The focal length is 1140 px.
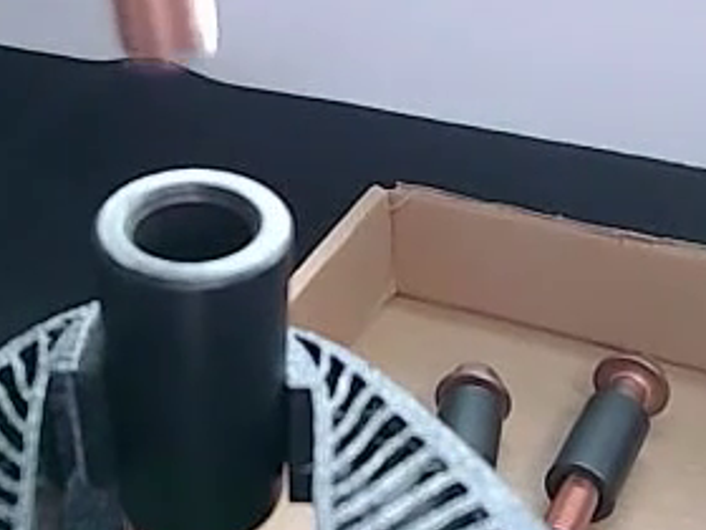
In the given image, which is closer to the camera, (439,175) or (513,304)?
(513,304)

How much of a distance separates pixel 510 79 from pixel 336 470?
0.391 m

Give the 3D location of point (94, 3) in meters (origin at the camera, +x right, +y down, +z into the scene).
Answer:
(-0.123, -0.124, 0.529)

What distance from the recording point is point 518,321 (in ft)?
1.229

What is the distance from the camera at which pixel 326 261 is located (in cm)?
34.7

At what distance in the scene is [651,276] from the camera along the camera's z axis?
35.3cm

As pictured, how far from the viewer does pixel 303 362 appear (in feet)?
0.403

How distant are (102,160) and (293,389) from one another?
0.361 meters

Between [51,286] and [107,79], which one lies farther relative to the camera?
[107,79]

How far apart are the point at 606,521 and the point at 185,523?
0.667ft

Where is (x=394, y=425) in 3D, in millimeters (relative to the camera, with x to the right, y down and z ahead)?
(4, 15, 112)

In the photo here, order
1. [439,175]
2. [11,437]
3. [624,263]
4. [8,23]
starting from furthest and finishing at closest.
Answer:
[8,23], [439,175], [624,263], [11,437]

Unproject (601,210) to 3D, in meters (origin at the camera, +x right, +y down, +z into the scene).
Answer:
(0.092, -0.021, 0.442)

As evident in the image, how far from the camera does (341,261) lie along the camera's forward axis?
35.5 centimetres

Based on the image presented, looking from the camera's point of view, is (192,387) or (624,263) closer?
(192,387)

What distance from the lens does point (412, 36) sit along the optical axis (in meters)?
0.485

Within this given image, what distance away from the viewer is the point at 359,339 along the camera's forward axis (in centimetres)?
36.8

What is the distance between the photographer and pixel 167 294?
105 millimetres

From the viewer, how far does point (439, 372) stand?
1.165 ft

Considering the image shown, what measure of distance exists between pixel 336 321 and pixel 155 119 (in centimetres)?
17.9

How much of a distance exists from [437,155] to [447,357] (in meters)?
0.134

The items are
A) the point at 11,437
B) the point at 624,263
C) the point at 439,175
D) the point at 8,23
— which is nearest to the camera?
the point at 11,437
